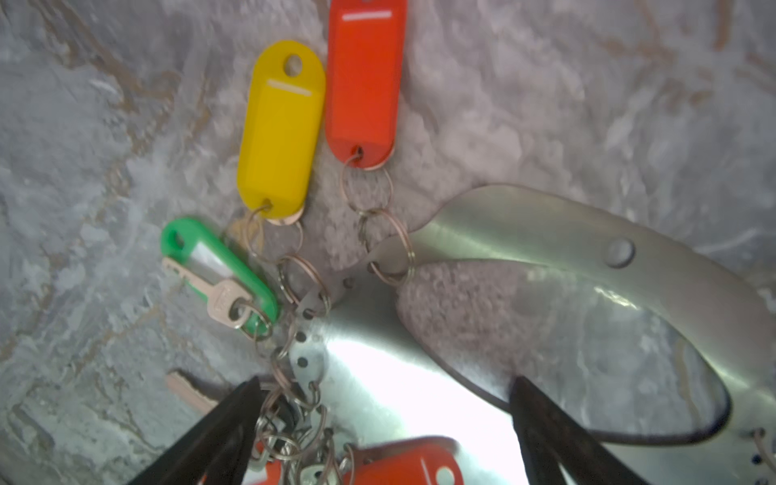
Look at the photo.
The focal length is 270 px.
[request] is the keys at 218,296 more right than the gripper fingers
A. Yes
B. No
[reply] B.
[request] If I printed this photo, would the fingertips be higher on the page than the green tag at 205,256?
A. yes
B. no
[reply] B.
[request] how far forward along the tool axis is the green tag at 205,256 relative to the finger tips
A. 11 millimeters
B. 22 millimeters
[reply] B.
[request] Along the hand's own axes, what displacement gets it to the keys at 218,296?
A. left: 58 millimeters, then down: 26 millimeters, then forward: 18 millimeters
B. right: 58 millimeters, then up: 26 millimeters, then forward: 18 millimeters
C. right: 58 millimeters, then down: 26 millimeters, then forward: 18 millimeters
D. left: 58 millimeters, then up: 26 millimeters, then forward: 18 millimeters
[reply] D.
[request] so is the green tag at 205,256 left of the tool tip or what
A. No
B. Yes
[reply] B.
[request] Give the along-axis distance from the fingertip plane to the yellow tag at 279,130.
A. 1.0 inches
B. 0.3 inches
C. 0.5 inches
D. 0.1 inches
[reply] A.
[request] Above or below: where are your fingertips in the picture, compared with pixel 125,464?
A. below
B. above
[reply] B.
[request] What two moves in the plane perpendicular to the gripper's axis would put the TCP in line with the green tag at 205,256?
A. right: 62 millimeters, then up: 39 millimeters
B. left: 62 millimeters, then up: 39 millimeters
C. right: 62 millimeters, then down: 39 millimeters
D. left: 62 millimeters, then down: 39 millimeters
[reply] B.
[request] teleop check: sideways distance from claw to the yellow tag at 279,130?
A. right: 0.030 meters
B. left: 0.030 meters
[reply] B.
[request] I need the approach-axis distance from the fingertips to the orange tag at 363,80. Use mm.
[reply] 24 millimeters
